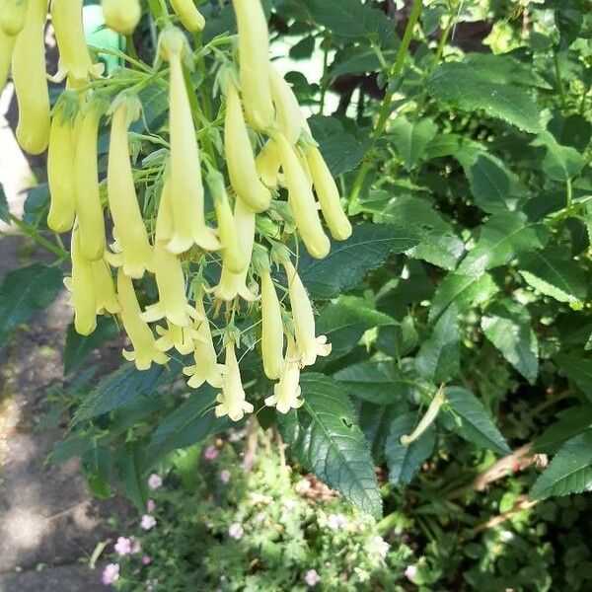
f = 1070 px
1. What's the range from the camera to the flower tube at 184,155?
The camera sees the flower tube at 184,155 at a depth of 0.231 m.
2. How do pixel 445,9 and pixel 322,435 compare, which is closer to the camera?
Of pixel 322,435 and pixel 445,9, the one nearer the lens is pixel 322,435.
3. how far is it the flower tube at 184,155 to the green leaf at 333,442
The green leaf at 333,442 lies at a distance from the flower tube at 184,155 of about 0.117 m.
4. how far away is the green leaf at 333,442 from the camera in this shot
Measured from the camera, the green leaf at 333,442 is 0.315 m away.
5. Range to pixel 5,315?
In this image, the depth of pixel 5,315 is roughly 0.361 m.
